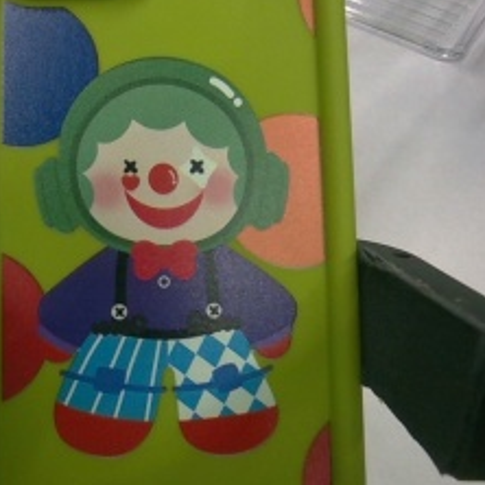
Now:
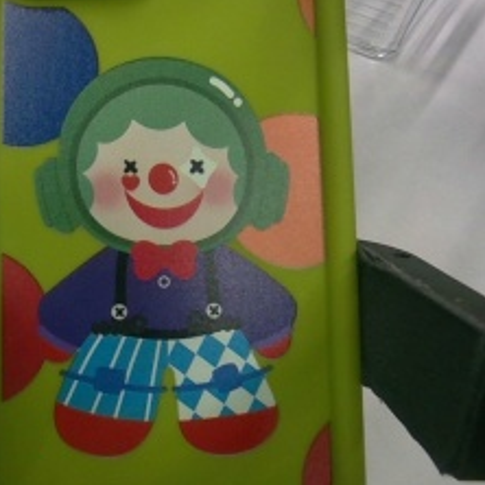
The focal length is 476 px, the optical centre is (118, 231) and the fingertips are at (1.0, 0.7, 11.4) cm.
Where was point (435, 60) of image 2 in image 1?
out of view
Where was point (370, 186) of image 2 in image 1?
[435, 189]
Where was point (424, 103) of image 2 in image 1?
out of view
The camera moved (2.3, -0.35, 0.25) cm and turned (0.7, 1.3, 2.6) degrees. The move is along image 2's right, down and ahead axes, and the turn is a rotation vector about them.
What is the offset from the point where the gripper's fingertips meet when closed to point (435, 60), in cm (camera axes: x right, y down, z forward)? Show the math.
Same point in image 1: out of view, so can't triangulate
Depth by eye ≈ 24.6 cm
Right of the camera ≈ 16.6 cm
Down from the camera ≈ -9.0 cm
From the fingertips = (right, down, depth) − fingertips = (16.6, -9.0, 24.6) − (1.0, 0.7, 11.4) = (15.6, -9.7, 13.2) cm
Between the fingers? no
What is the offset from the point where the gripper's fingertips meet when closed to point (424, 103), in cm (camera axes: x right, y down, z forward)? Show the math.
Same point in image 1: out of view, so can't triangulate
Depth by eye ≈ 22.9 cm
Right of the camera ≈ 14.9 cm
Down from the camera ≈ -6.2 cm
From the fingertips = (right, down, depth) − fingertips = (14.9, -6.2, 22.9) − (1.0, 0.7, 11.4) = (13.9, -6.9, 11.5) cm
Between the fingers? no
